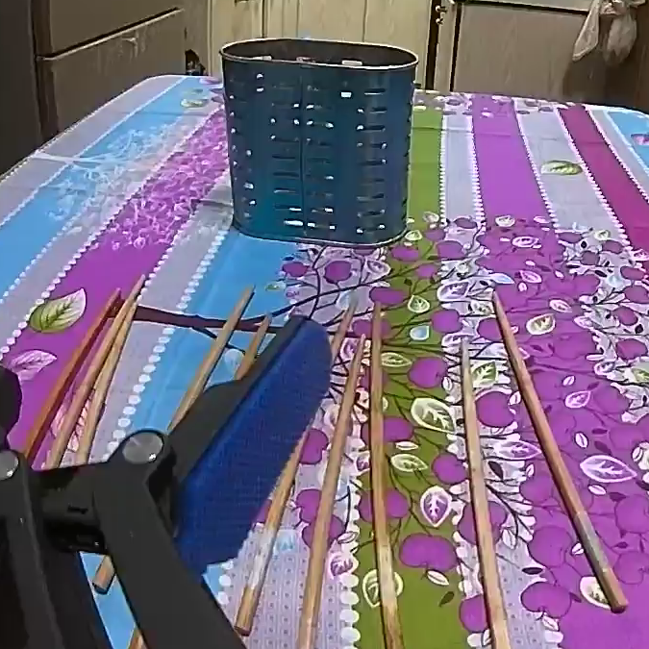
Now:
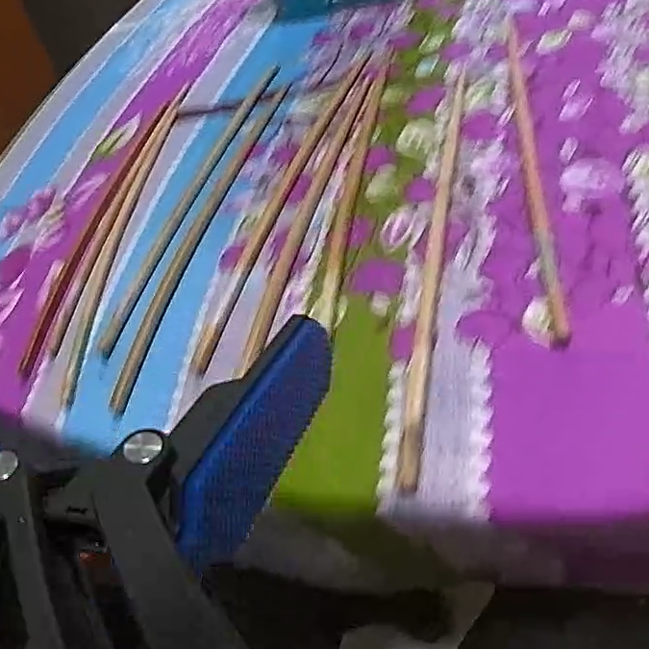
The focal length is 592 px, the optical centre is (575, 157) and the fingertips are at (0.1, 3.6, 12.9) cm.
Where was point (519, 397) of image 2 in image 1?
out of view
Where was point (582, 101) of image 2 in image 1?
[582, 392]
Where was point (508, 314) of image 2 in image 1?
[565, 588]
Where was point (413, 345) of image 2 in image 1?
[489, 619]
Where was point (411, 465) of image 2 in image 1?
out of view
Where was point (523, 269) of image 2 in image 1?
[569, 548]
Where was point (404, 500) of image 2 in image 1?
out of view
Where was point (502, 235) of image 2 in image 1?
[541, 516]
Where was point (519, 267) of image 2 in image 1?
[565, 547]
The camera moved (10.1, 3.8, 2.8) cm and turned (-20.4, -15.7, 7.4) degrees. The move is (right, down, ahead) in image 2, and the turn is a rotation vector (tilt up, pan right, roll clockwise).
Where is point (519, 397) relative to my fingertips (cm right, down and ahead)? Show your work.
Match in image 1: out of view, so can't triangulate
Estimated depth ≈ 18.6 cm
Right of the camera ≈ -1.9 cm
Down from the camera ≈ 8.0 cm
From the fingertips = (right, down, depth) - fingertips = (-1.9, 8.0, 18.6) - (0.1, 3.6, 12.9) = (-2.0, 4.4, 5.7) cm
Between the fingers? no
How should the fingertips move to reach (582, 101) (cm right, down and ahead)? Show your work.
Match in image 1: (582, 392)
Lens distortion: large, but it mostly cancels out here
Without the rotation = (582, 392) rotated by (20.4, 15.7, -7.4) degrees = (760, 161)
Shift in x = 760 - 582 = 178 px
Pixels from centre = 760 - 575 = 185 px
Depth = (focal length · move right - pixels from centre · move ahead) / shift = (592 · 10.1 - 185 · 2.8) / 178 = (5979.2 - 518) / 178 = 5461.2 / 178 = 30.7 cm
Right of the camera = (x - centre x) · depth / focal length = (582 - 575) · 30.7 / 592 = 0.4 cm
Down from the camera = (y - centre y) · depth / focal length = (101 - 157) · 30.7 / 592 = -2.9 cm
From the fingertips = (right, down, depth) - fingertips = (0.4, -2.9, 30.7) - (0.1, 3.6, 12.9) = (0.3, -6.5, 17.8) cm
Between the fingers? no
